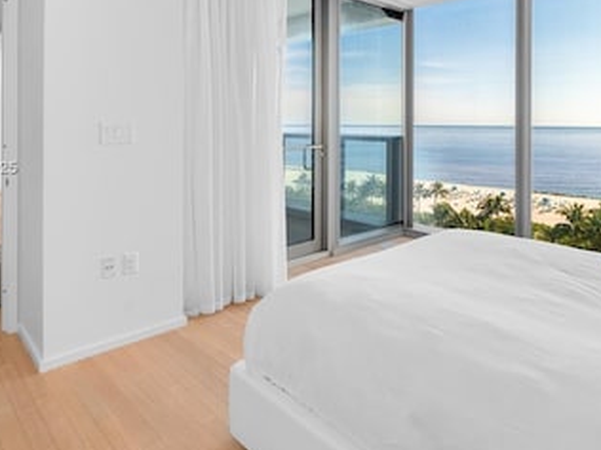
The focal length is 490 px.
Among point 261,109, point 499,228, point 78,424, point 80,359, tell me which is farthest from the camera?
point 499,228

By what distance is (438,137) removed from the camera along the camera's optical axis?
4969mm

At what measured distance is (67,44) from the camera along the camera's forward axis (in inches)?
103

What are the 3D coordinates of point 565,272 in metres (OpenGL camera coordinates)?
(1.11, -0.20, -1.92)

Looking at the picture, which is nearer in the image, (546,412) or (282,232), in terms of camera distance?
(546,412)

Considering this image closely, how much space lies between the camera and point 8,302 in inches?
131

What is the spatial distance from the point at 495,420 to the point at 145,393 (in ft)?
6.00

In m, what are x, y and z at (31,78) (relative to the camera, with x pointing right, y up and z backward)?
(-1.41, 0.81, -2.84)

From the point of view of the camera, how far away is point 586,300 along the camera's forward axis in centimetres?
164

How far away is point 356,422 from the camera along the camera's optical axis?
1457 millimetres

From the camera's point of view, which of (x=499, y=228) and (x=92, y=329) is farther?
(x=499, y=228)

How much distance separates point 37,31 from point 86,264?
4.08 ft

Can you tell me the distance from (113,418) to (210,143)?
5.57 feet

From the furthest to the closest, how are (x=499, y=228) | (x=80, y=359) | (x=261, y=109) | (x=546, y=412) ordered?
(x=499, y=228) → (x=261, y=109) → (x=80, y=359) → (x=546, y=412)

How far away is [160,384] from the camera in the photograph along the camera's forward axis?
260 centimetres

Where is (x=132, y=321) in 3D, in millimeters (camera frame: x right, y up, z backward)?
(-916, -525, -3078)

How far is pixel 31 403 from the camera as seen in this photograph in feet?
8.24

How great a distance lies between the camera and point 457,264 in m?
2.07

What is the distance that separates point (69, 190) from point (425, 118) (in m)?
3.50

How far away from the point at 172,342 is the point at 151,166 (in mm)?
1021

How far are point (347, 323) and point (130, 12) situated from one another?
220 centimetres

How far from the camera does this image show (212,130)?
3.38 metres

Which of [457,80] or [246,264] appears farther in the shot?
[457,80]
